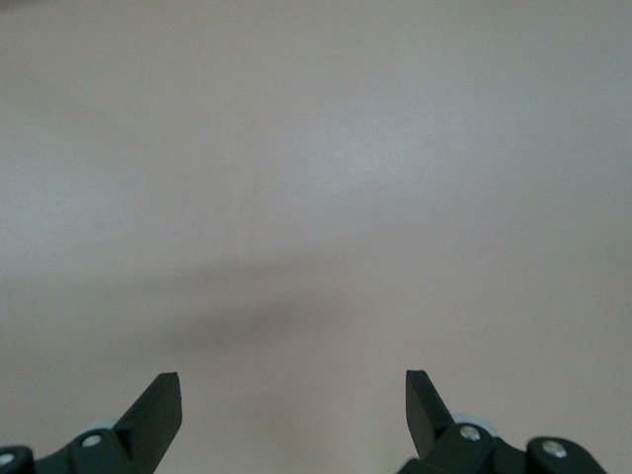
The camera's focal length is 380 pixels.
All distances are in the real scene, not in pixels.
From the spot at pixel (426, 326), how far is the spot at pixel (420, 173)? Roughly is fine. Approximately 250 mm.
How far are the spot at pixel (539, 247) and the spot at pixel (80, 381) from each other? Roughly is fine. Approximately 806 mm.
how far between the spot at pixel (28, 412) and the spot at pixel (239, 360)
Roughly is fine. Approximately 392 mm.
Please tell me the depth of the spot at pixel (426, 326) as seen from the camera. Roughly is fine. Approximately 629 mm.
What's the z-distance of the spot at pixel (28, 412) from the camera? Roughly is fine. Approximately 669 mm.
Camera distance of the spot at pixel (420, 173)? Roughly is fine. Approximately 602 mm.
